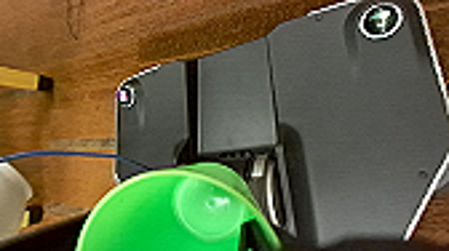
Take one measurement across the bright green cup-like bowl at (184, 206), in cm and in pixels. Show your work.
True size ≈ 8.2 cm
Endpoints: (94, 206), (257, 206)
Apparent size = 257 - 94 = 163 px
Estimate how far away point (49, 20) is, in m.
1.22
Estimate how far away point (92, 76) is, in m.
1.07
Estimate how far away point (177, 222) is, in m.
0.17
